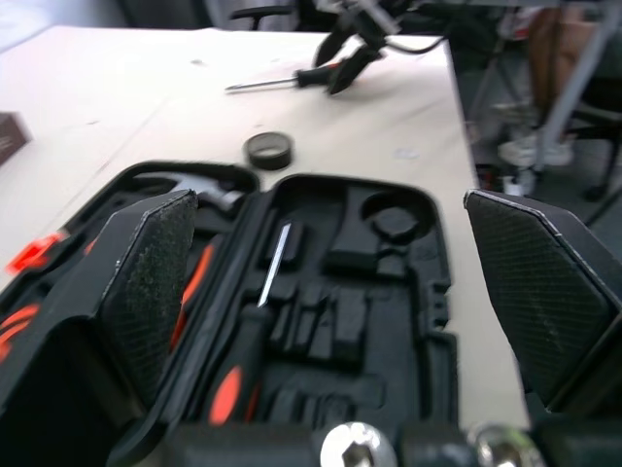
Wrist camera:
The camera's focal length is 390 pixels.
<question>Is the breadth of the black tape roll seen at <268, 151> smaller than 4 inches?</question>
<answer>yes</answer>
